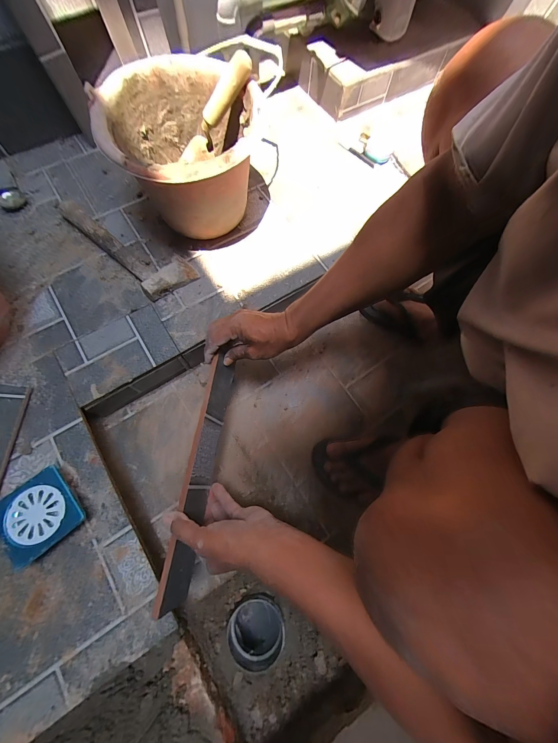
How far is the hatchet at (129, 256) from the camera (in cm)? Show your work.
Edge pixels: (58, 207), (198, 279)
True span ≈ 32.3 cm
Span in pixels = sqrt((198 - 58)^2 + (279 - 207)^2) = 157 px
Focal length ≈ 290 px
Distance = focal length * true span / span in pixels = 290 * 32.3 / 157 = 59.7 cm
